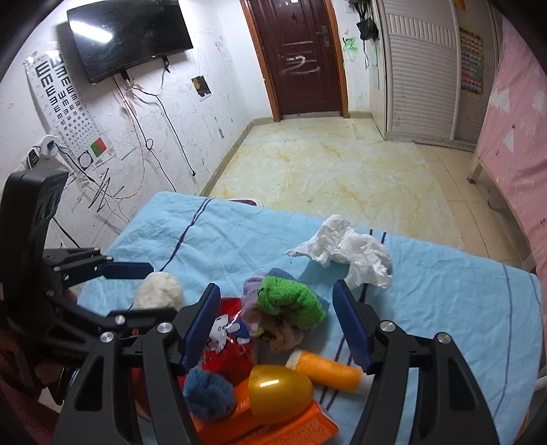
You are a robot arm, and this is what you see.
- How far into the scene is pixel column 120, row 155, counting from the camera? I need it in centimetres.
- ~79.2 centimetres
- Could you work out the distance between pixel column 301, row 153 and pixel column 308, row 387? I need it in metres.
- ~1.809 metres
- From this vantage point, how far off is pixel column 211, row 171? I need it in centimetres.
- ~162.8 centimetres
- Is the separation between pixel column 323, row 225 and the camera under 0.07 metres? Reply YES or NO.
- NO
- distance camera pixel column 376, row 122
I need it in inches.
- ~70.6 inches
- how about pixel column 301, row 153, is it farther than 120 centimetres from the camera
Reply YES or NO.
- YES
